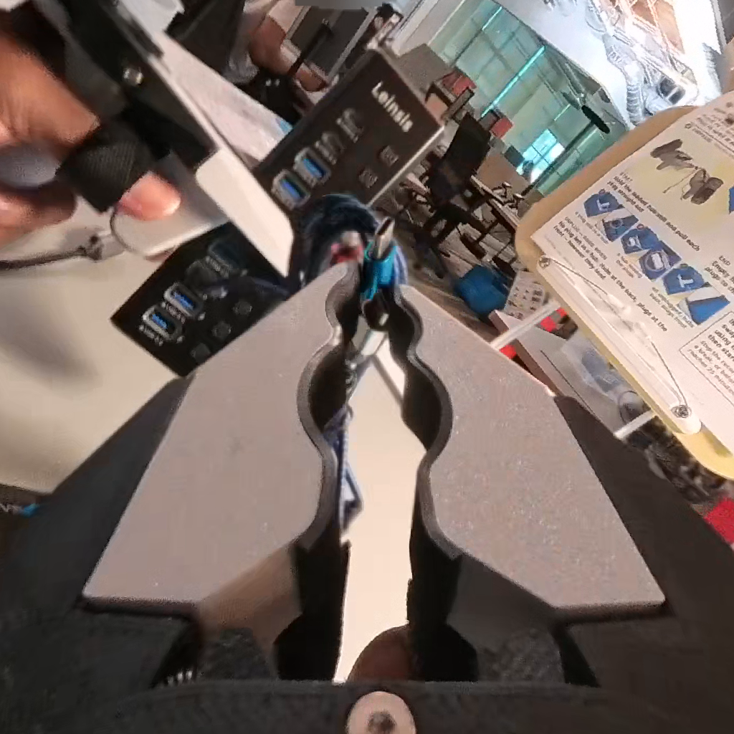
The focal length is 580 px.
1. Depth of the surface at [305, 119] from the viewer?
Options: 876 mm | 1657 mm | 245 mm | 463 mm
245 mm
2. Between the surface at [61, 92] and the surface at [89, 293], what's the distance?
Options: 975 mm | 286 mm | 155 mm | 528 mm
155 mm
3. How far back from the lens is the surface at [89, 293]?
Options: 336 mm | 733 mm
336 mm
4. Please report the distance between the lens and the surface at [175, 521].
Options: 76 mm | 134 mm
76 mm
